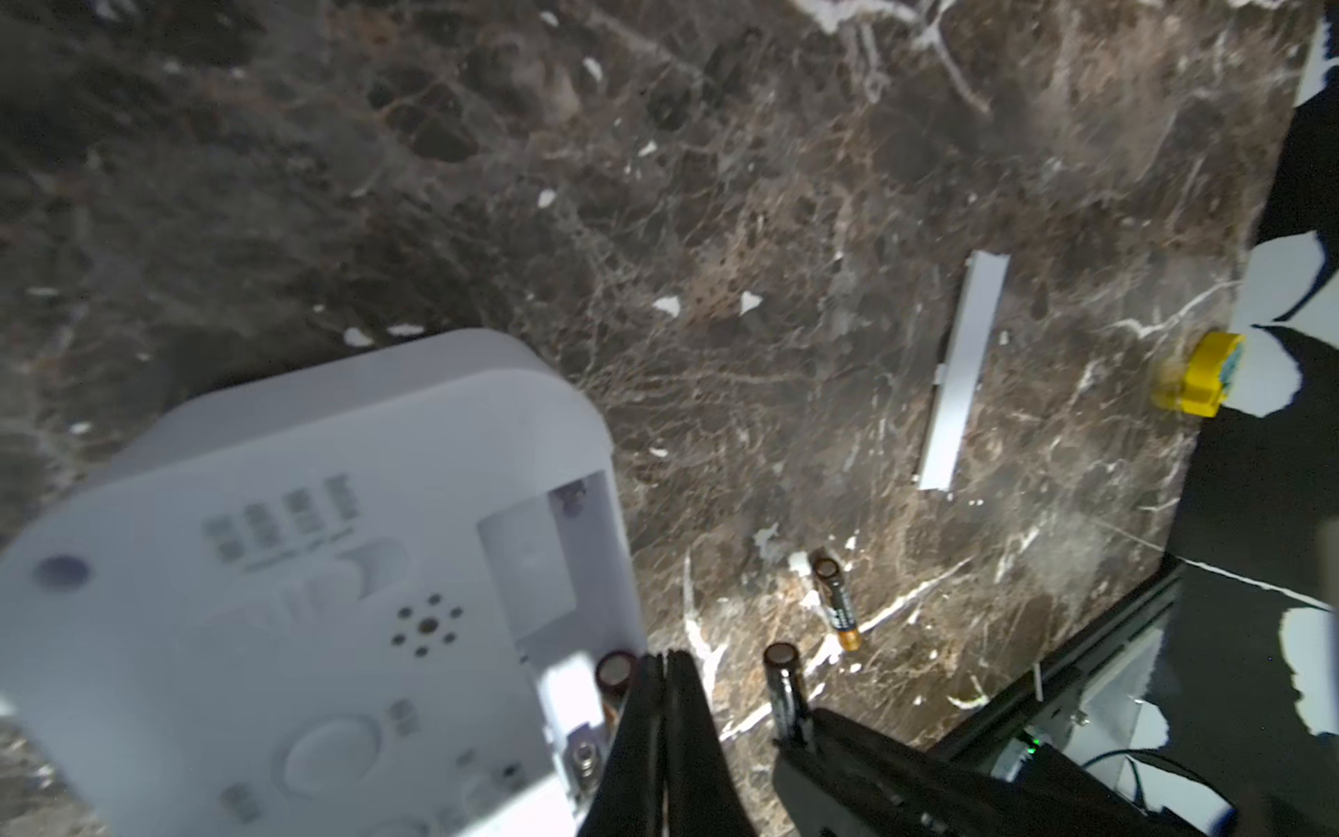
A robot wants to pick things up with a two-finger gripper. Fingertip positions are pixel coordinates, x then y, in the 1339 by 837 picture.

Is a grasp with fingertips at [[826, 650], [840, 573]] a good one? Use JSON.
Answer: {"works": false, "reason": "slips"}

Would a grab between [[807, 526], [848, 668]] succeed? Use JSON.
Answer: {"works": true}

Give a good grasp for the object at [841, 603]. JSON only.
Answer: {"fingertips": [[803, 628], [856, 579]]}

